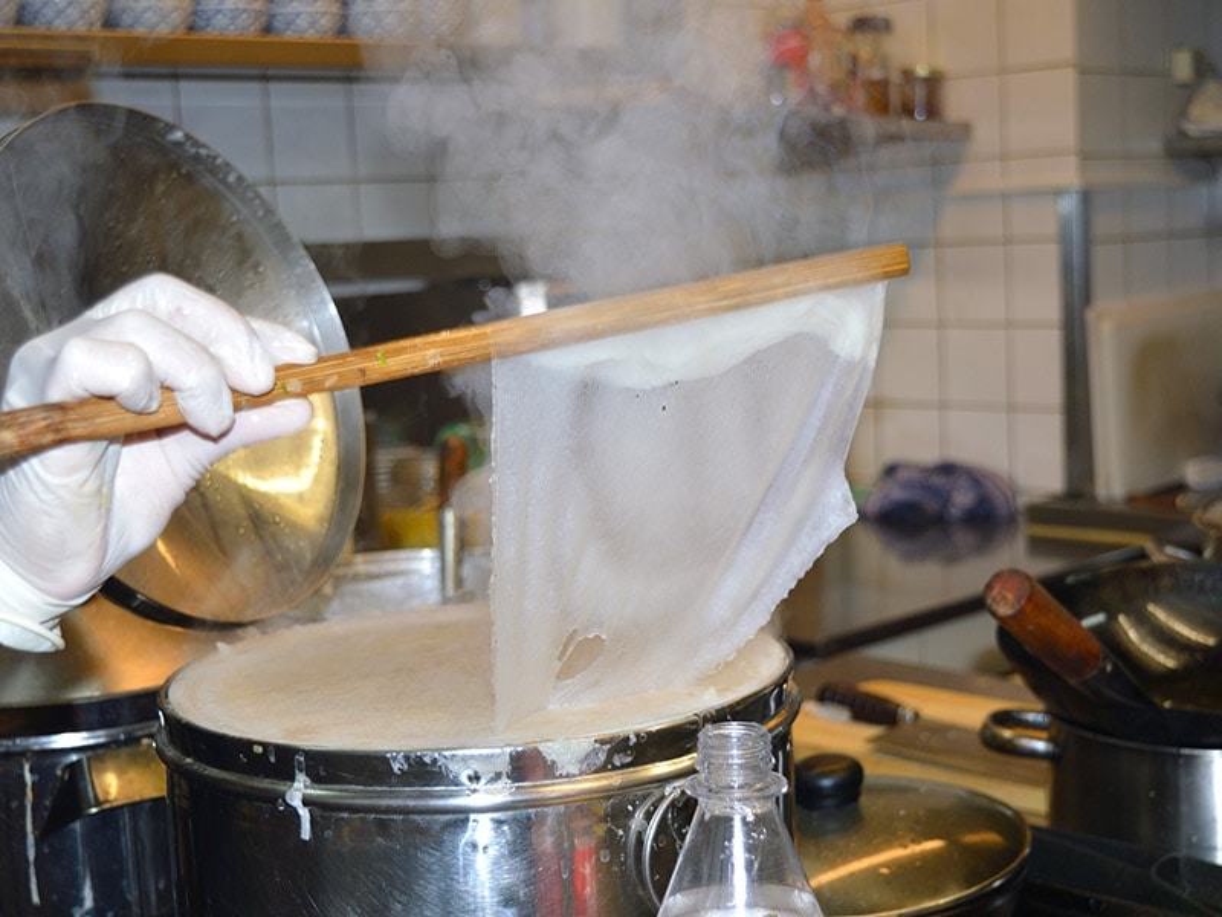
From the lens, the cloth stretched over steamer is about 1.3 meters away.
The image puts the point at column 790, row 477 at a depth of 1.3 meters.
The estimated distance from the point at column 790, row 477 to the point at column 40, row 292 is 0.5 meters.
